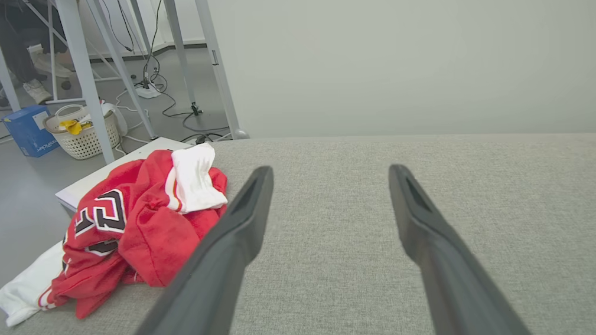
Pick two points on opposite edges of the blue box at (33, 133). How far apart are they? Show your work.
Actual span ≈ 19.2 cm
Edge pixels: (22, 108), (43, 154)
Span in the image = √((43 - 22)² + (154 - 108)²) = 51 px
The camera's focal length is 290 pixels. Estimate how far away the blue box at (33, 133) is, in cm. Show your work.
Depth = focal length · actual span / span in the image = 290 · 19.2 / 51 = 109.2 cm
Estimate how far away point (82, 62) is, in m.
0.80
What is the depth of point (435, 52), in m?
0.55
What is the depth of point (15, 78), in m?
1.58
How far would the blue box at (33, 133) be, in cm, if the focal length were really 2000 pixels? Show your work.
Depth = focal length · actual span / span in the image = 2000 · 19.2 / 51 = 752.9 cm
